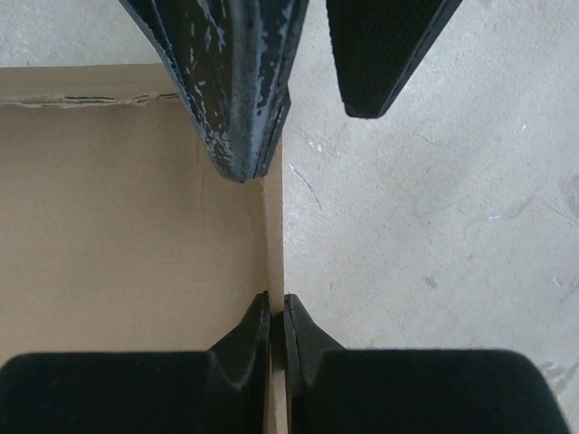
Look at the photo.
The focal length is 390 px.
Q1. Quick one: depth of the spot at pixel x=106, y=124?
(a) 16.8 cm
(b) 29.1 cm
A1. a

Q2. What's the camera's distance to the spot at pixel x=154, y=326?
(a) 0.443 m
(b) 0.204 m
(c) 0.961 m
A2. b

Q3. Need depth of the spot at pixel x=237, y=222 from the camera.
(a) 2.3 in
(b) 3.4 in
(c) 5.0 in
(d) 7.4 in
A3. d

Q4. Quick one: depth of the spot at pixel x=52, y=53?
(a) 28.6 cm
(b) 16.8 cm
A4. b

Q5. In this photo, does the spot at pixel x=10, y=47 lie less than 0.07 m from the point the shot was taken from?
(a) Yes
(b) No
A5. b

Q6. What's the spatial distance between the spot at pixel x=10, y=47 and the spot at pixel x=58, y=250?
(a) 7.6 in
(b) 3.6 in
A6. b

